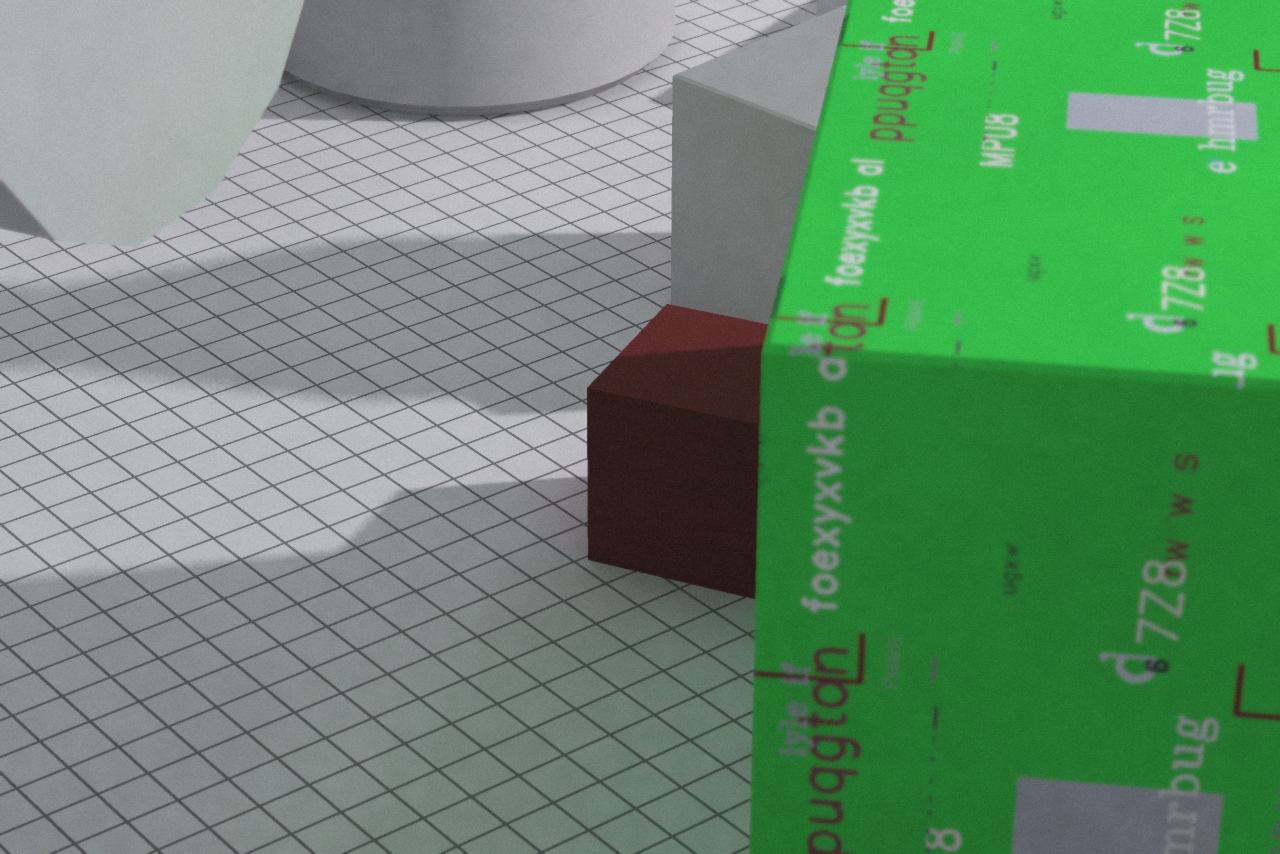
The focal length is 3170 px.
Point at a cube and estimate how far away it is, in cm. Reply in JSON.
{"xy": [679, 451], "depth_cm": 55.4}
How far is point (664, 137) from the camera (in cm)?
73.5
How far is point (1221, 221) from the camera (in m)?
0.345
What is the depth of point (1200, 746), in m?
0.335
